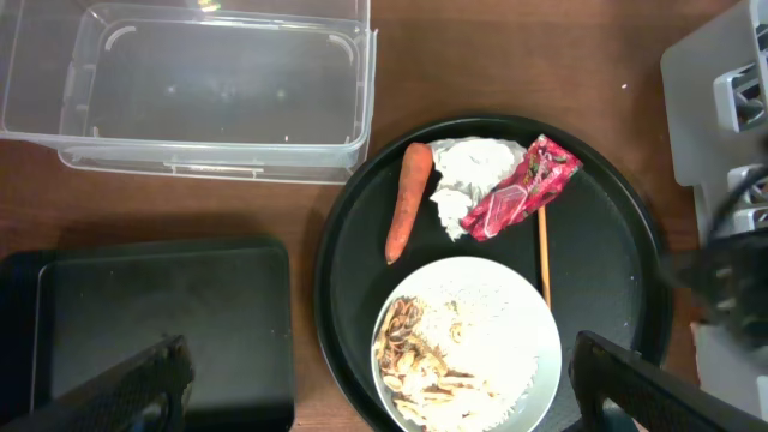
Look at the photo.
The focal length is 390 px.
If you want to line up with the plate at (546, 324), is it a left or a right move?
right
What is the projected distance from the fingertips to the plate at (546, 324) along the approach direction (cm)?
23.2
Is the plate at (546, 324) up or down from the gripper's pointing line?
down
